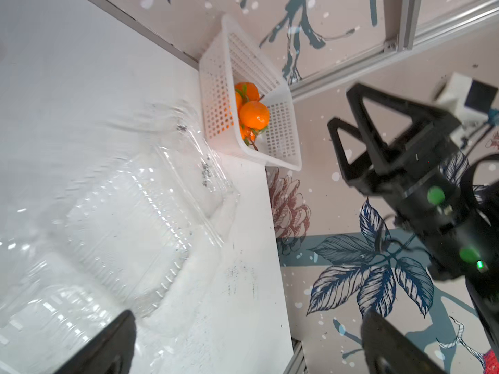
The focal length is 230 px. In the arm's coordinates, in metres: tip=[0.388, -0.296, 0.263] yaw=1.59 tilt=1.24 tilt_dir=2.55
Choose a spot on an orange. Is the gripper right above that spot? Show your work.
Orange: at (254, 113)
Where the gripper would land: (18, 307)
Error right in the picture ≈ 0.242 m
Error up in the picture ≈ 0.336 m
Picture right, in the arm's axes = (cos(yaw), sin(yaw)) = (cos(1.59), sin(1.59)) = (-0.019, 1.000)
Picture up, in the arm's axes = (-sin(yaw), cos(yaw)) = (-1.000, -0.019)
Move = error right × picture right + error up × picture up = 0.242 × (-0.019, 1.000) + 0.336 × (-1.000, -0.019) = (-0.341, 0.236) m
Target = tip + move = (0.388, -0.296) + (-0.341, 0.236) = (0.047, -0.060) m
Length of the move = √((-0.341)² + 0.236²) = 0.415 m
Lined up (within 0.02 m)? 0.415 ≥ 0.02, so no
